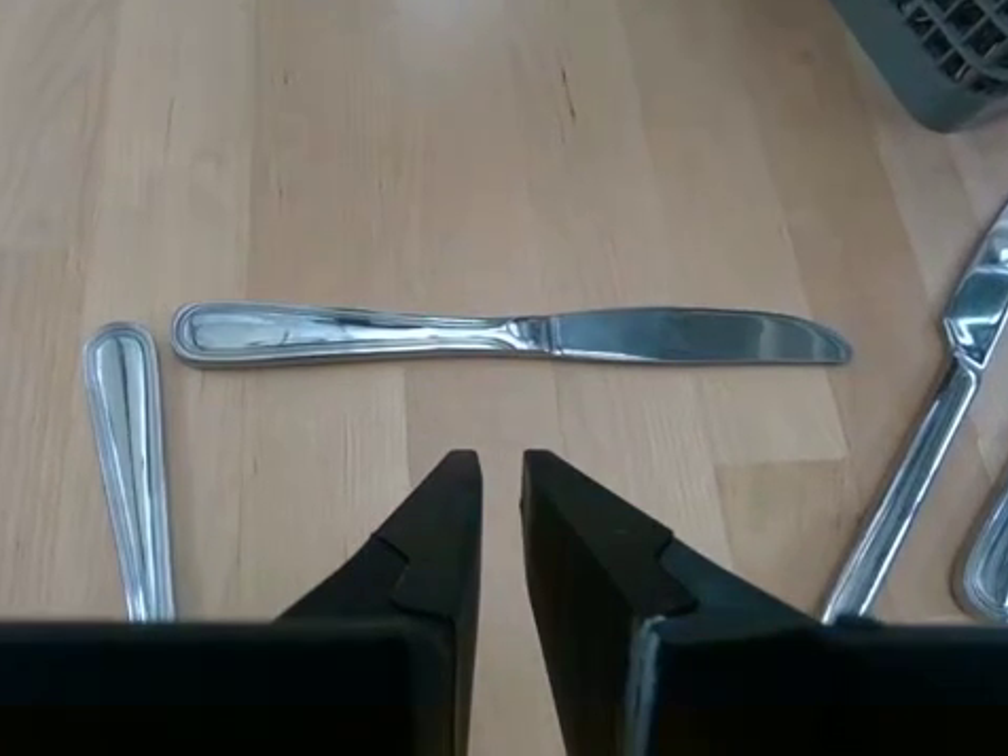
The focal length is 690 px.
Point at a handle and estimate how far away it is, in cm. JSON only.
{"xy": [869, 564], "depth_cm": 20.2}
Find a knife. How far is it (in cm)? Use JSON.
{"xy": [229, 333], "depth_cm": 20.1}
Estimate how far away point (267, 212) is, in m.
0.22
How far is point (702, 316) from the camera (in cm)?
22.5
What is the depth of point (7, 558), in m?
0.18
